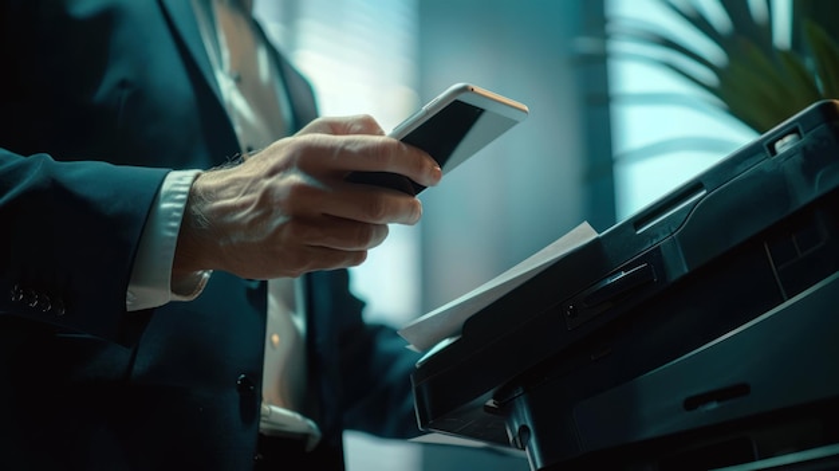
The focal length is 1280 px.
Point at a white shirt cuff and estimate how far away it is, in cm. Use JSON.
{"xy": [162, 250], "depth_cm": 94.9}
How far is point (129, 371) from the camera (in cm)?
105.1
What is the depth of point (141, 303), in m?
0.97
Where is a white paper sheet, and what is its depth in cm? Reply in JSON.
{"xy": [489, 293], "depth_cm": 89.3}
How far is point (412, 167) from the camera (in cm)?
87.9
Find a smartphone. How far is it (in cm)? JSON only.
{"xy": [450, 130], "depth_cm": 90.3}
